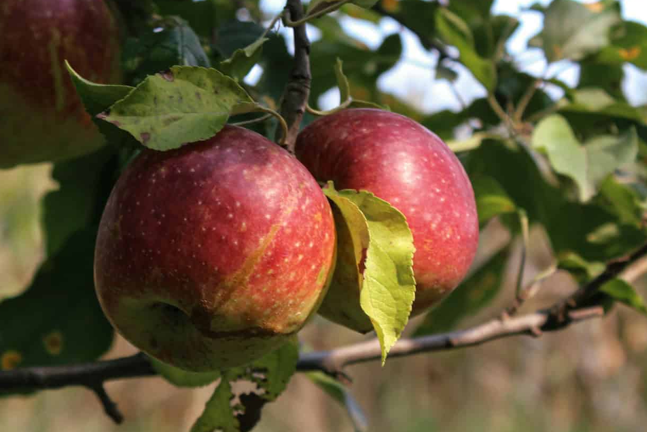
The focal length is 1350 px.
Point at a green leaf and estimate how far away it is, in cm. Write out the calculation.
Pixel: (372, 266)
Edges: (360, 192), (382, 363)
Size in pixels = sqrt((382 - 360)^2 + (363 - 192)^2) = 172 px
Actual size ≈ 5.2 cm
Depth = focal length * actual size / size in pixels = 1350 * 5.2 / 172 = 40.8 cm
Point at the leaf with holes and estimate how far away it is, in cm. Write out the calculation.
Pixel: (179, 106)
Edges: (100, 118), (246, 94)
Size in pixels = sqrt((246 - 100)^2 + (118 - 94)^2) = 148 px
Actual size ≈ 4.5 cm
Depth = focal length * actual size / size in pixels = 1350 * 4.5 / 148 = 41.0 cm
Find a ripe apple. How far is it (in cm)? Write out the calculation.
Pixel: (213, 251)
Edges: (115, 327), (310, 176)
Size in pixels = sqrt((310 - 115)^2 + (327 - 176)^2) = 247 px
Actual size ≈ 7.6 cm
Depth = focal length * actual size / size in pixels = 1350 * 7.6 / 247 = 41.5 cm
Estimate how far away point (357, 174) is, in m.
0.440
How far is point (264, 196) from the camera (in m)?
0.410
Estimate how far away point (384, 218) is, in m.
0.410
